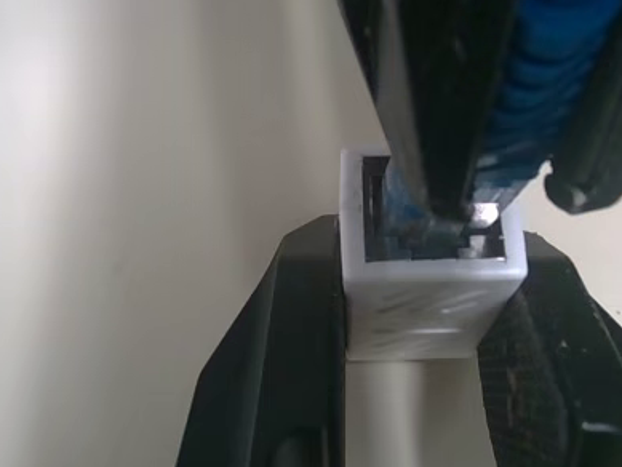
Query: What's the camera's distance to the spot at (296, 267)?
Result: around 7.5 cm
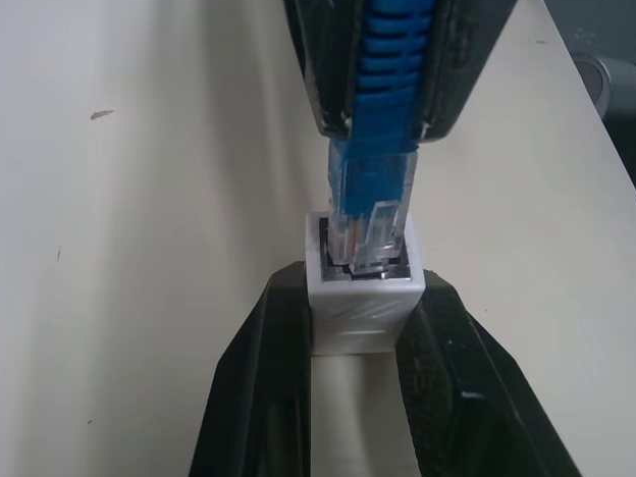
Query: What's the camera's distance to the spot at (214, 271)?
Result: around 10.4 cm
